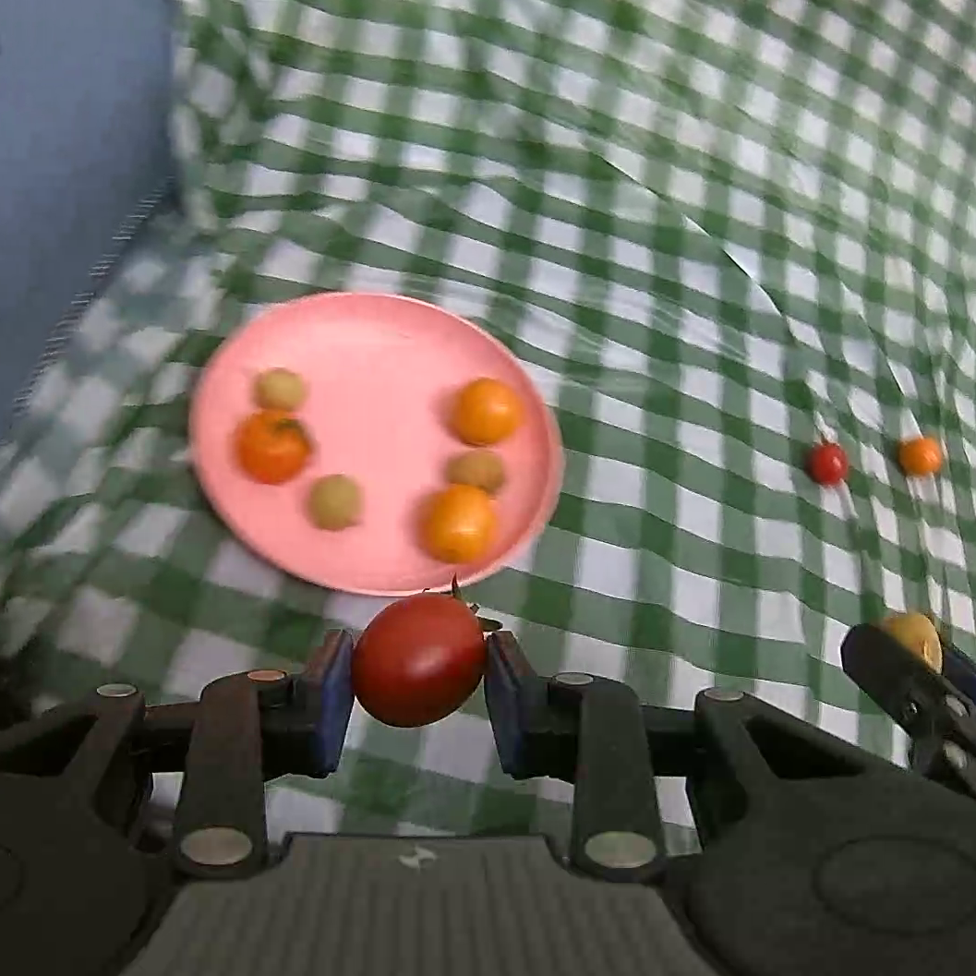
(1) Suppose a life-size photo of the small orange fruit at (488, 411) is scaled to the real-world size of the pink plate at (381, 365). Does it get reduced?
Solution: no
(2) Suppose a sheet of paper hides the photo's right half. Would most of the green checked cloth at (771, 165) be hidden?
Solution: yes
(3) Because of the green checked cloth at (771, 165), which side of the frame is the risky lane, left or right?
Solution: right
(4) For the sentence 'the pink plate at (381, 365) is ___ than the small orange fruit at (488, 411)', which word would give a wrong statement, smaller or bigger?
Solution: smaller
